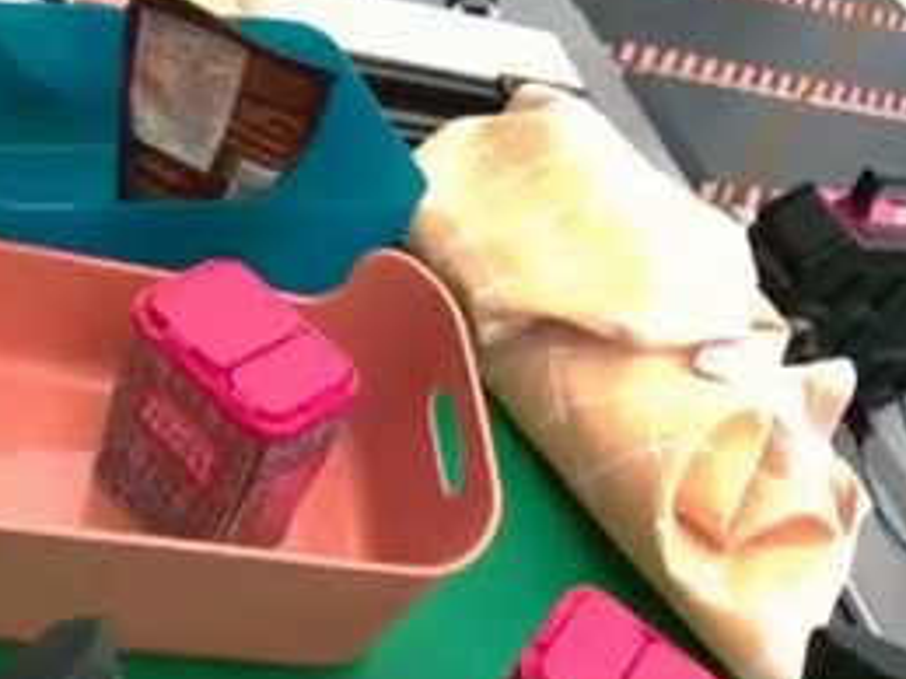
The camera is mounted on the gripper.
With pixel x increasing to the right, is the yellow cloth at (599, 271)'s x-coordinate minus the image centre's x negative or positive?

Positive.

To slide the yellow cloth at (599, 271) toward the centre of the photo, which side of it should you push on, right or left?

Right.

